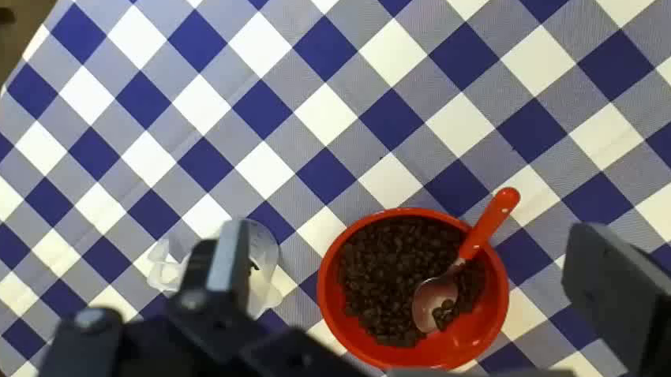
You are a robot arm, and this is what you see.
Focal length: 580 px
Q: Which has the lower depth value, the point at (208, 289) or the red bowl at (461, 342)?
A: Closer: the point at (208, 289)
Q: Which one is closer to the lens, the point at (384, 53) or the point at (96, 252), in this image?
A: Closer: the point at (384, 53)
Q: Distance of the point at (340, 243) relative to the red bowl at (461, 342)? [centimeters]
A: Estimated: 15.2 centimeters.
